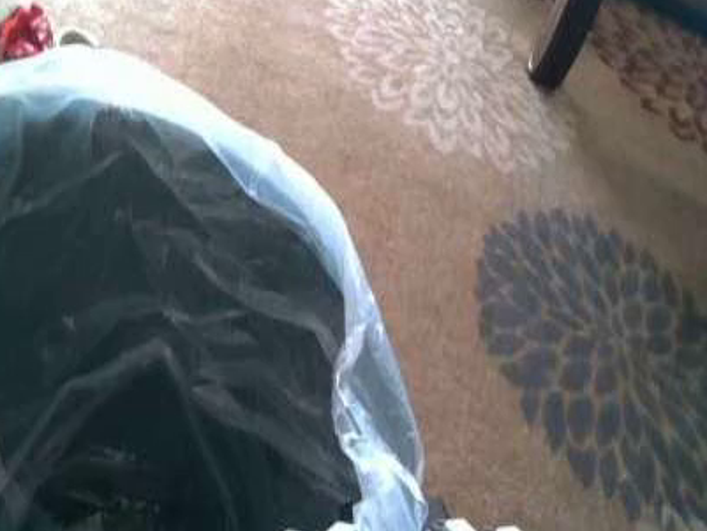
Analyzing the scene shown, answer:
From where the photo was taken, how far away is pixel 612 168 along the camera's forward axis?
35.38 inches

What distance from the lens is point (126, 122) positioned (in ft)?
0.68

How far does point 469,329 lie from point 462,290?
1.70 inches

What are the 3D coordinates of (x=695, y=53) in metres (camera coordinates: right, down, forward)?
(0.744, -0.343, 1.286)

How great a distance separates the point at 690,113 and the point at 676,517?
2.466 feet

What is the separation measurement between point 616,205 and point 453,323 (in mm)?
375

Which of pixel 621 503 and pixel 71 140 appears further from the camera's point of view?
pixel 621 503

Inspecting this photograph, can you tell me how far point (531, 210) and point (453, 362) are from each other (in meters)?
0.27

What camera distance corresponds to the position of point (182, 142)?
21.0 cm

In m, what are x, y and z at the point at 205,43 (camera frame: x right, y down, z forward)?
(-0.193, -0.215, 0.767)

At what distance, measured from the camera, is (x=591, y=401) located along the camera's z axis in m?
0.60

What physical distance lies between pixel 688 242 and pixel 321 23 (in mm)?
592

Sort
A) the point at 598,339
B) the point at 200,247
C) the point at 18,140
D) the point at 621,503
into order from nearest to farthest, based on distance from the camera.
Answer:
1. the point at 18,140
2. the point at 200,247
3. the point at 621,503
4. the point at 598,339

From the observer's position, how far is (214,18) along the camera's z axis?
2.643 ft

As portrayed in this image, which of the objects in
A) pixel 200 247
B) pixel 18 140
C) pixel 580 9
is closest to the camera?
pixel 18 140

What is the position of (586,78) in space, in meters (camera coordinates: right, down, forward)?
(0.413, -0.247, 1.049)

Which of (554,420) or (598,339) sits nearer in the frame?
(554,420)

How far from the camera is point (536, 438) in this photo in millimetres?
551

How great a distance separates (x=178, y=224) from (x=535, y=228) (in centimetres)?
60.9

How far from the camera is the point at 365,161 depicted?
0.72 m

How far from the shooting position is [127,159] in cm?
21.3

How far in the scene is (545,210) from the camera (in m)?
0.78

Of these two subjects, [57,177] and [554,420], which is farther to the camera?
[554,420]
